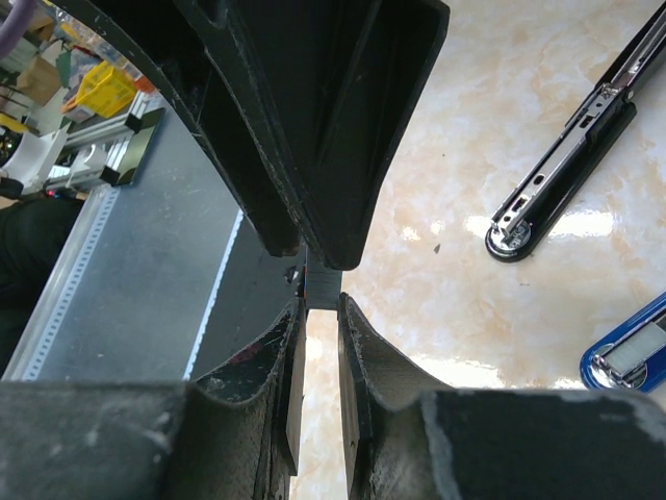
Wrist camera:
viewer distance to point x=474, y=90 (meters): 0.40
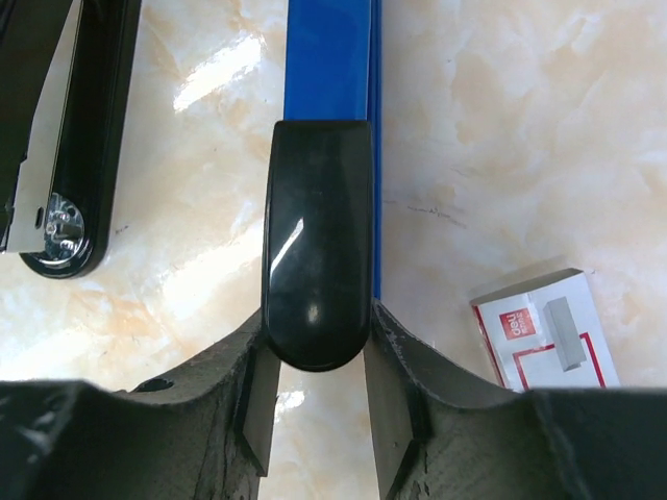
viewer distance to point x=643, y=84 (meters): 0.15
